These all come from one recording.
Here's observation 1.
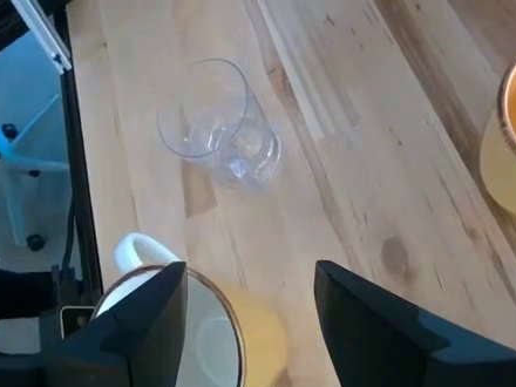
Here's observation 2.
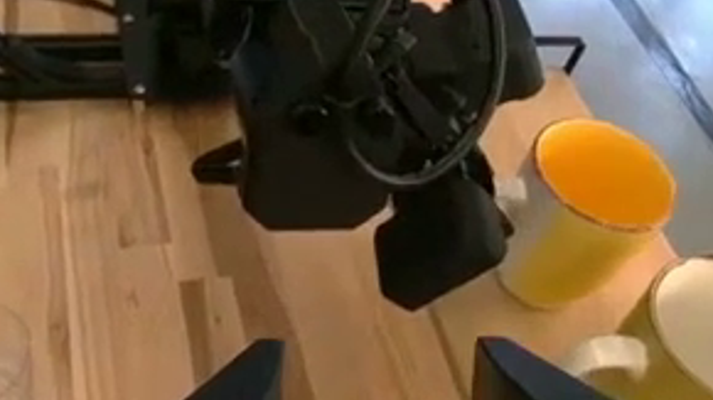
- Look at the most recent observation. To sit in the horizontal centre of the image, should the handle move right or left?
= left
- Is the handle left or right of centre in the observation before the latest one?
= left
